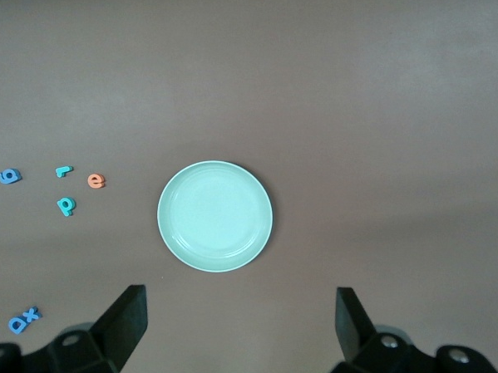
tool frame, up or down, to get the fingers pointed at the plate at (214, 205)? down
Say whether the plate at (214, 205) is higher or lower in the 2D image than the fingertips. Higher.
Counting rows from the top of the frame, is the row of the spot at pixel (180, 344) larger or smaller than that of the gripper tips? Larger.
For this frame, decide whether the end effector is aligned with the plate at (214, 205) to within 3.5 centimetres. Nope.
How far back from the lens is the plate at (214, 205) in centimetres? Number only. 57.2
